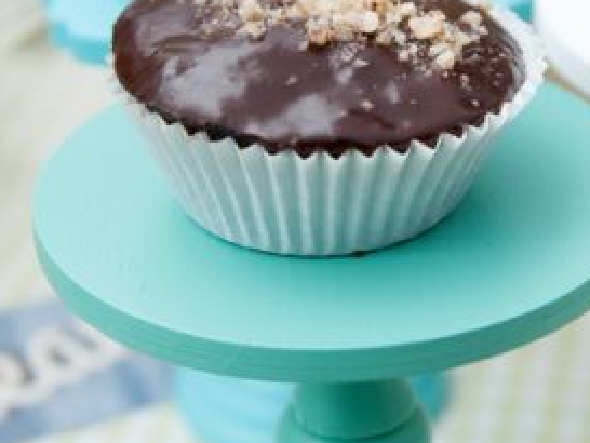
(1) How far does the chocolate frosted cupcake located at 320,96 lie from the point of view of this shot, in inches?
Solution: Close to 17.9 inches.
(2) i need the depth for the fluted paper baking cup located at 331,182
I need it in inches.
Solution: Estimated at 17.9 inches.
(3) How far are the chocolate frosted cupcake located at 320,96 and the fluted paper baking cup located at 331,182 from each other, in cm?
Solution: Somewhere around 1.4 centimeters.
